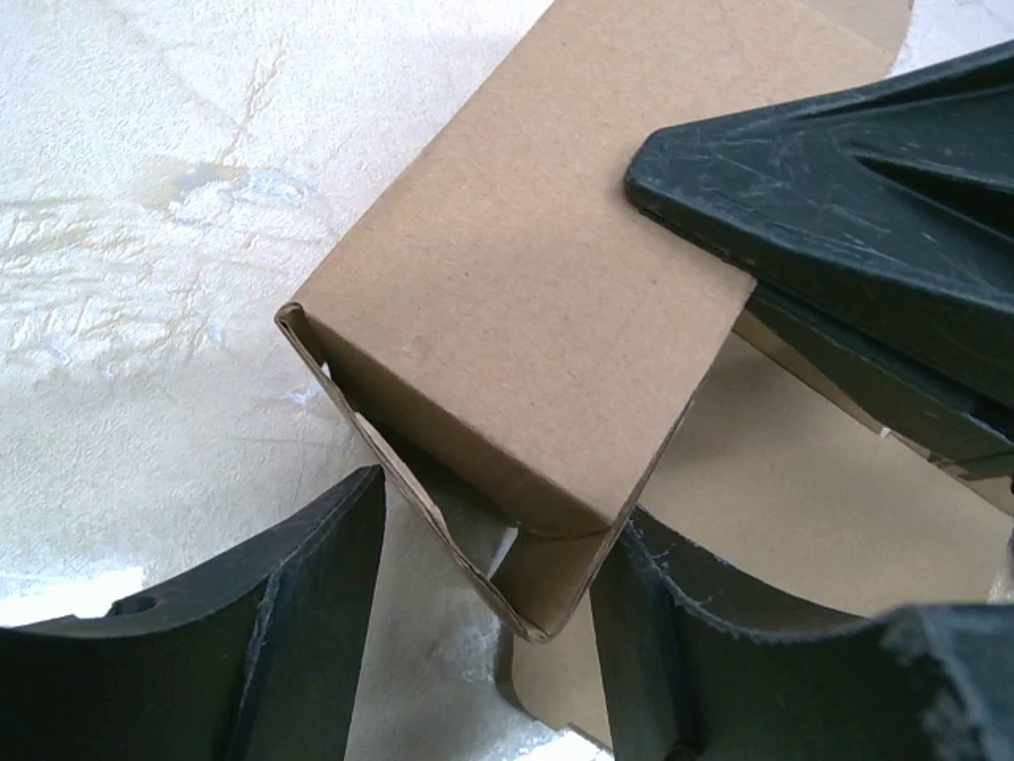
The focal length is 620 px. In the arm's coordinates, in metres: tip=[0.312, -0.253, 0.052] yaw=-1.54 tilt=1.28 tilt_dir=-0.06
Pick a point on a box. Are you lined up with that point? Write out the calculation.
Box: pixel (501, 321)
Spot straight below the gripper: (483, 487)
Gap right in the picture ≈ -0.013 m, after correcting for the viewing angle (in raw pixels, the point is right of the landing spot)
Gap up in the picture ≈ 0.011 m
Picture right, in the arm's axes = (cos(yaw), sin(yaw)) = (cos(-1.54), sin(-1.54)) = (0.031, -1.000)
Picture up, in the arm's axes = (-sin(yaw), cos(yaw)) = (1.000, 0.031)
Move = gap right × picture right + gap up × picture up = -0.013 × (0.031, -1.000) + 0.011 × (1.000, 0.031) = (0.011, 0.013) m
New position = tip + move = (0.312, -0.253) + (0.011, 0.013) = (0.323, -0.240) m
Distance to move = √(0.011² + 0.013²) = 0.017 m
Lined up (within 0.02 m)? 0.017 < 0.02, so yes
